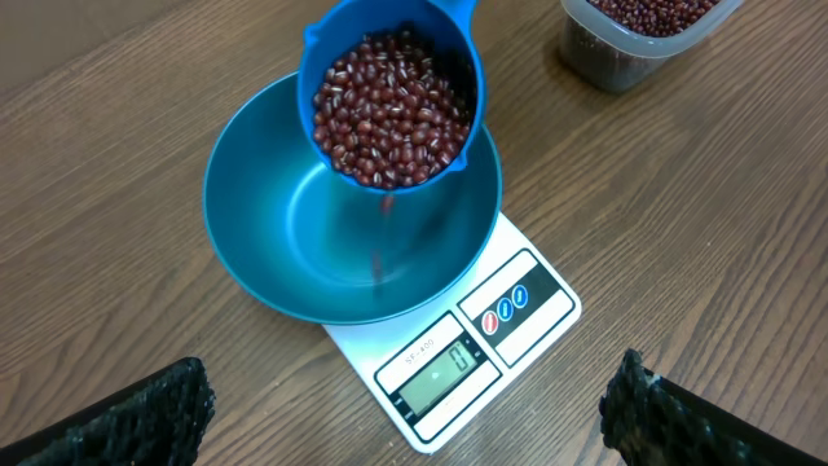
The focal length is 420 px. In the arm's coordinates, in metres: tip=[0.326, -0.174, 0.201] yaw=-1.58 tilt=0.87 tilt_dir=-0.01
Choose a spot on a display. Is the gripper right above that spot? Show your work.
Display: pixel (437, 377)
Where the gripper would land: (412, 406)
Gap right in the picture: about 0.016 m
Gap up in the picture: about 0.018 m
Picture right, in the arm's axes = (cos(yaw), sin(yaw)) = (cos(-1.58), sin(-1.58)) = (-0.009, -1.000)
Picture up, in the arm's axes = (-sin(yaw), cos(yaw)) = (1.000, -0.009)
Move = gap right * picture right + gap up * picture up = 0.016 * (-0.009, -1.000) + 0.018 * (1.000, -0.009) = (0.018, -0.016) m
Goal = tip + move = (0.326, -0.174) + (0.018, -0.016) = (0.344, -0.190) m
Distance to move = sqrt(0.018^2 + (-0.016)^2) = 0.024 m
Lined up (within 0.02 m)? 0.024 >= 0.02, so no
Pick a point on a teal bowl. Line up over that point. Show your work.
Teal bowl: pixel (300, 231)
Where the gripper would land: (412, 406)
Gap right in the picture: about -0.079 m
Gap up in the picture: about 0.112 m
Picture right, in the arm's axes = (cos(yaw), sin(yaw)) = (cos(-1.58), sin(-1.58)) = (-0.009, -1.000)
Picture up, in the arm's axes = (-sin(yaw), cos(yaw)) = (1.000, -0.009)
Move = gap right * picture right + gap up * picture up = -0.079 * (-0.009, -1.000) + 0.112 * (1.000, -0.009) = (0.113, 0.078) m
Goal = tip + move = (0.326, -0.174) + (0.113, 0.078) = (0.439, -0.096) m
Distance to move = sqrt(0.113^2 + 0.078^2) = 0.137 m
Already lined up (within 0.02 m)? 0.137 >= 0.02, so no
